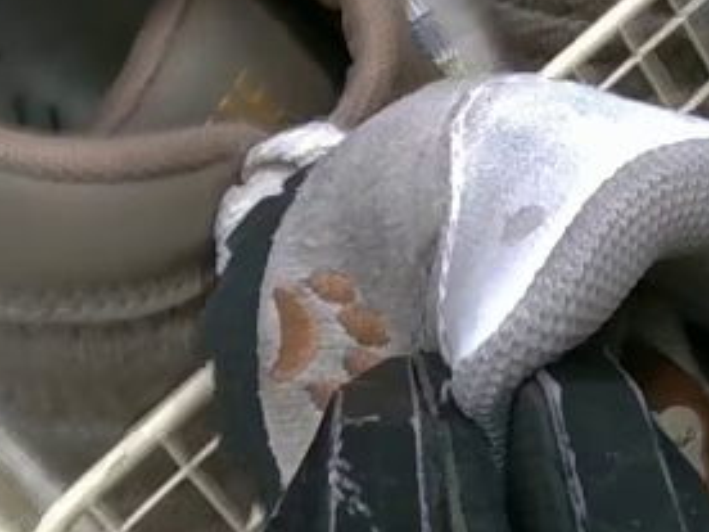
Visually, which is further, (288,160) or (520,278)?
(288,160)

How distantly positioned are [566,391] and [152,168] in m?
0.077

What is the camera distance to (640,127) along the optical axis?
3.20 inches

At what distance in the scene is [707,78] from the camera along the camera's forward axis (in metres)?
0.190

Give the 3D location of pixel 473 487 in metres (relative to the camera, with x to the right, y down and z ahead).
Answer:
(0.008, 0.015, 0.070)

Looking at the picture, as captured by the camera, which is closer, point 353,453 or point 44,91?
point 353,453

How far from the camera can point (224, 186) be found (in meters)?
0.137

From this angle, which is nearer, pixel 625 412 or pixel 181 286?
pixel 625 412

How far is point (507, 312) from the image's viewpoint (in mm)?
75

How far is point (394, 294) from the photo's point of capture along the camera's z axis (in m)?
0.099

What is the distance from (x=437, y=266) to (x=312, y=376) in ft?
0.080

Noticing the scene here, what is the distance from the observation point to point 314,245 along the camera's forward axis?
11.2cm

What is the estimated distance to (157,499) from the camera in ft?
0.444

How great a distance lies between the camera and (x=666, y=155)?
78 millimetres

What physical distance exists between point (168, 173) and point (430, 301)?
55 millimetres

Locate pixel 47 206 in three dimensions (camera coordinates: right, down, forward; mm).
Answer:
(-39, -7, 129)

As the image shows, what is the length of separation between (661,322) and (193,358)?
6.7 centimetres

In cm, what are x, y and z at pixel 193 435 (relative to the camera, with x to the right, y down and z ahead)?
(-2.1, 2.3, 13.5)

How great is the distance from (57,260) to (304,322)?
0.039m

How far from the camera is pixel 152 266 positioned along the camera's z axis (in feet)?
0.447

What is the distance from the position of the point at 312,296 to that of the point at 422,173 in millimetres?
21
